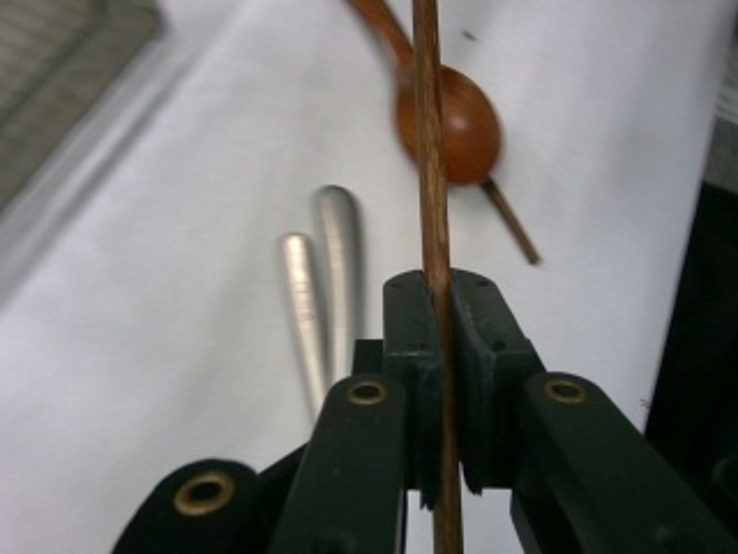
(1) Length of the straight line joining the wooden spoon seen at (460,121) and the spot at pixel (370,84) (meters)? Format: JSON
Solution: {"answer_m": 0.055}
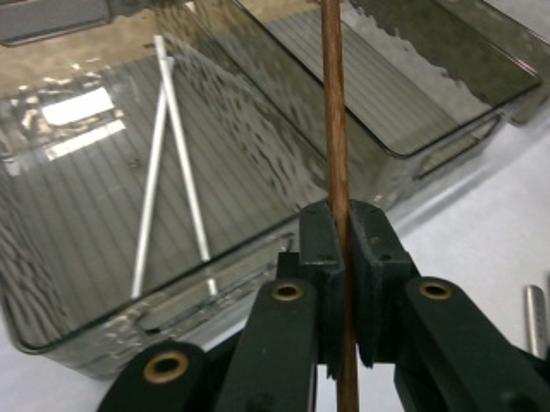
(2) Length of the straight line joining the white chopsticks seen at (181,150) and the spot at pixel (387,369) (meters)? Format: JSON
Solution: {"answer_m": 0.204}
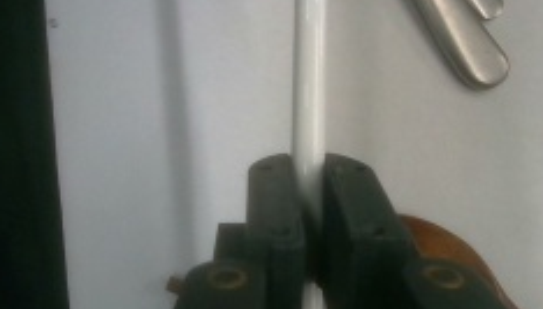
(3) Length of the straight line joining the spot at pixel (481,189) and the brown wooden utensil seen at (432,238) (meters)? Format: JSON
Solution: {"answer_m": 0.036}
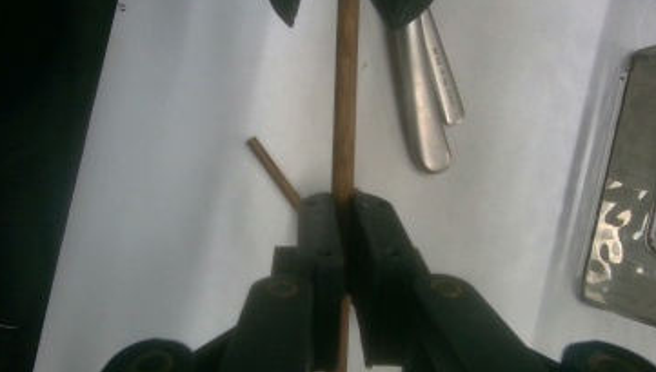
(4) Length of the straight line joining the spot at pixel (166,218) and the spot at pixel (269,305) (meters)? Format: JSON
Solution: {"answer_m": 0.111}
